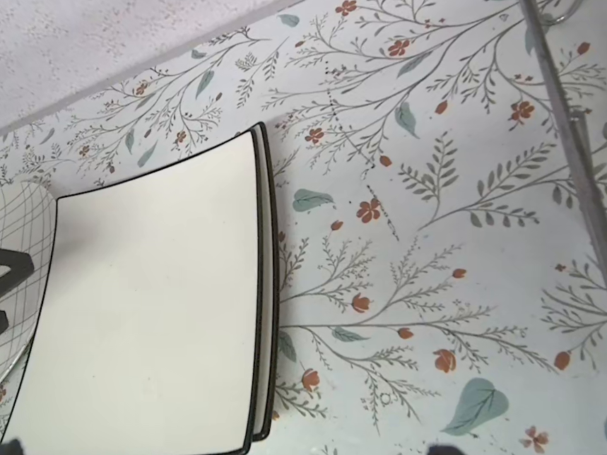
What's the camera's distance to the spot at x=601, y=295?
a. 26.2 cm
b. 119.9 cm
c. 56.0 cm
a. 26.2 cm
the depth at the spot at x=304, y=348?
a. 30.9 cm
b. 19.1 cm
c. 50.1 cm
a. 30.9 cm
Which sits further from the lens, the spot at x=521, y=270 or the spot at x=475, y=107?
a. the spot at x=475, y=107
b. the spot at x=521, y=270
a. the spot at x=475, y=107
The spot at x=606, y=159 and the spot at x=188, y=253: which is further from the camera?
a. the spot at x=188, y=253
b. the spot at x=606, y=159
a. the spot at x=188, y=253
